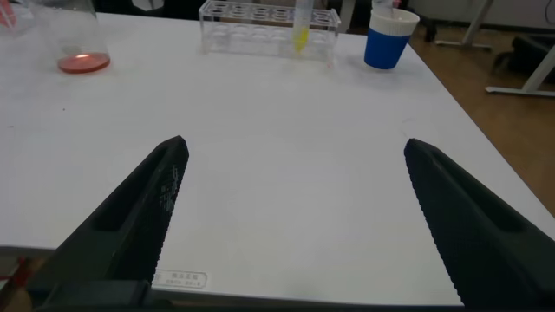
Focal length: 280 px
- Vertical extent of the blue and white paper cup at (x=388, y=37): 9.3 cm
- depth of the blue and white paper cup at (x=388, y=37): 45.6 cm
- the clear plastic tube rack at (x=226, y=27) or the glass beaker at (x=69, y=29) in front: the glass beaker
